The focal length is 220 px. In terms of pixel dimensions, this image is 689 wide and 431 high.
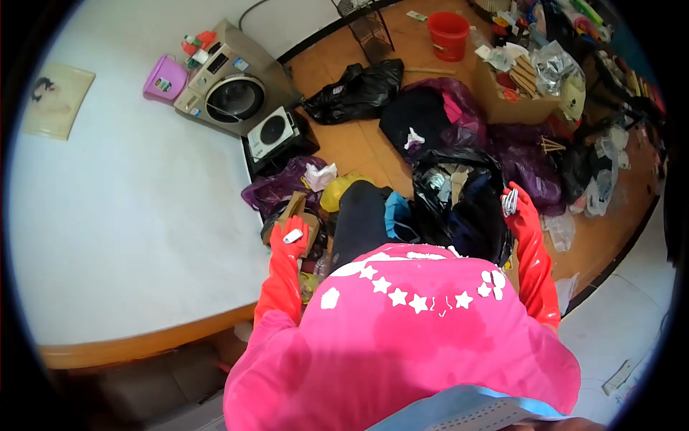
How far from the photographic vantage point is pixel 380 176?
1.45 metres

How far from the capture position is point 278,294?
460 mm

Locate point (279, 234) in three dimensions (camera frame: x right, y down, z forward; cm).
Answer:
(-20.1, 6.8, 65.3)

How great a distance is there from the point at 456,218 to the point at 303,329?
721 mm

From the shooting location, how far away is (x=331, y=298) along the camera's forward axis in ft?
0.83

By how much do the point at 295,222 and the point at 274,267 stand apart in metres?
0.20

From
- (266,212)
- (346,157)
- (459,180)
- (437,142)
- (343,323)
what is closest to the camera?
(343,323)

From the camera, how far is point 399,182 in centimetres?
143.1

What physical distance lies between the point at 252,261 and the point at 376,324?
4.574ft

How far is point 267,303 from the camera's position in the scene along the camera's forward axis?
1.419ft

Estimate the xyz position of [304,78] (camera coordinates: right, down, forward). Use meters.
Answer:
(-0.383, -1.227, 1.747)

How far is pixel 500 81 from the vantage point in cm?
80.4

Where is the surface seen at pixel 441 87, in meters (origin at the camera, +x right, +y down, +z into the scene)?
(0.578, -0.749, 1.085)

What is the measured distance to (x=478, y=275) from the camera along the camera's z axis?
23.6 centimetres

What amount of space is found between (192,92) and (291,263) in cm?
139.5

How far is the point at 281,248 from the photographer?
61.2 cm

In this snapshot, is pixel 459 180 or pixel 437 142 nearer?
pixel 459 180

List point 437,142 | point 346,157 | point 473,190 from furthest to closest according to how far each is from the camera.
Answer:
point 346,157 > point 437,142 > point 473,190

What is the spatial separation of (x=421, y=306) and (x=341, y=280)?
105 mm

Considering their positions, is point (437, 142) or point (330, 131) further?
point (330, 131)

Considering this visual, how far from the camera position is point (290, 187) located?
1.69m

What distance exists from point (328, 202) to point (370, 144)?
1.630 ft

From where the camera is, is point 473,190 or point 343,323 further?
point 473,190
